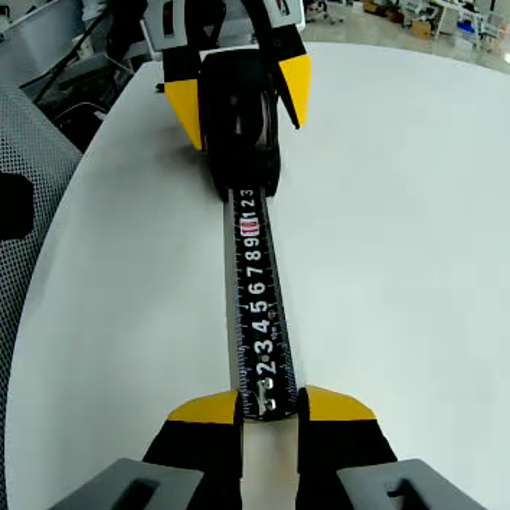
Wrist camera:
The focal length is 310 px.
Input: What's the range from the camera to the tape measure in cm? No need to be exact. Answer in JSON.
Output: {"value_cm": 13}
